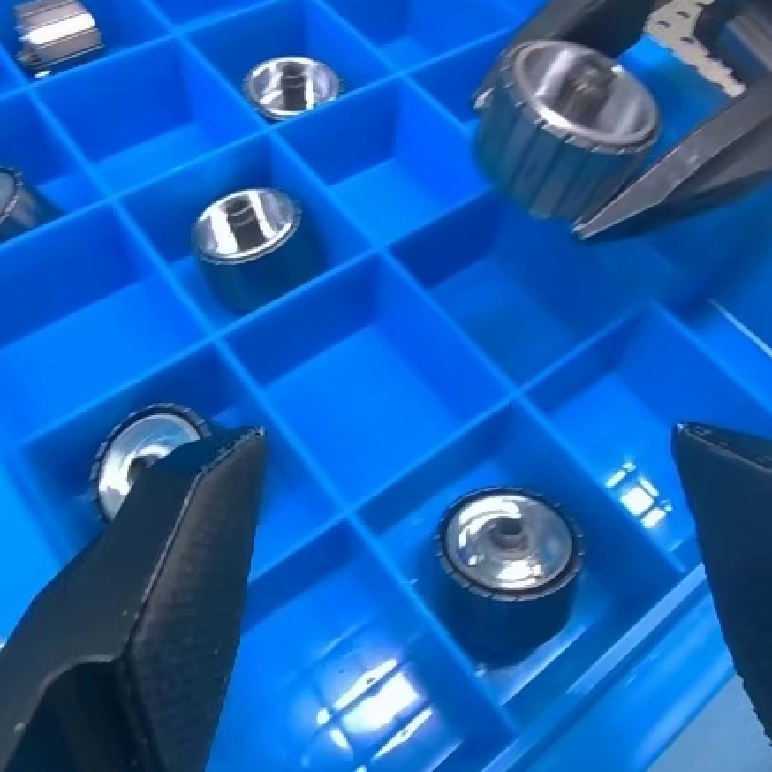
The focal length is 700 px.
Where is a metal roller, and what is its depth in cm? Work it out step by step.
Pixel: (566, 128)
Edges: (495, 77), (626, 179)
Apparent size = √((626 − 495)² + (179 − 77)²) = 166 px
True size ≈ 3.3 cm
Depth = focal length × true size / apparent size = 700 × 3.3 / 166 = 13.9 cm
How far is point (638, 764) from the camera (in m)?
0.119
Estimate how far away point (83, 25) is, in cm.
22.8
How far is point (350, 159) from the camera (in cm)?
23.5
